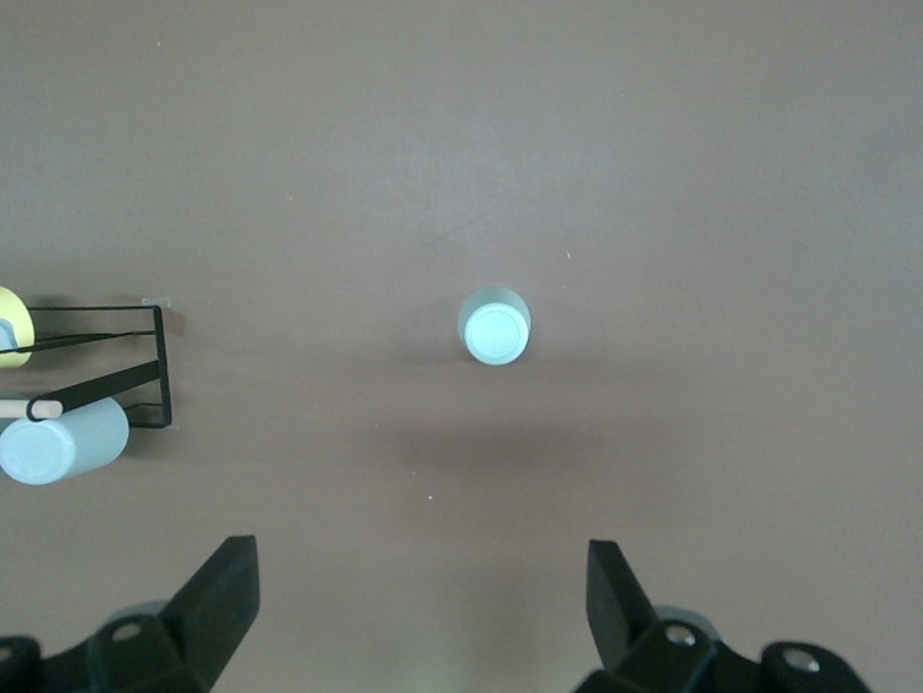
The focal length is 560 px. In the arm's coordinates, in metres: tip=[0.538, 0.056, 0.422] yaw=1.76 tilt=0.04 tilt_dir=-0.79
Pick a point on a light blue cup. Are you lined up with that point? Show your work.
Light blue cup: pixel (49, 451)
Spot straight below the gripper: (465, 348)
Gap right in the image ≈ -0.333 m
Gap up in the image ≈ -0.059 m
Image right, in the arm's axes = (cos(yaw), sin(yaw)) = (cos(1.76), sin(1.76)) = (-0.188, 0.982)
Image up, in the arm's axes = (-sin(yaw), cos(yaw)) = (-0.982, -0.188)
Move = gap right × image right + gap up × image up = -0.333 × (-0.188, 0.982) + (-0.059) × (-0.982, -0.188) = (0.121, -0.316) m
Goal = tip + move = (0.538, 0.056) + (0.121, -0.316) = (0.659, -0.260) m
Distance to move = √(0.121² + (-0.316)²) = 0.338 m
Lined up (within 0.02 m)? 0.338 ≥ 0.02, so no
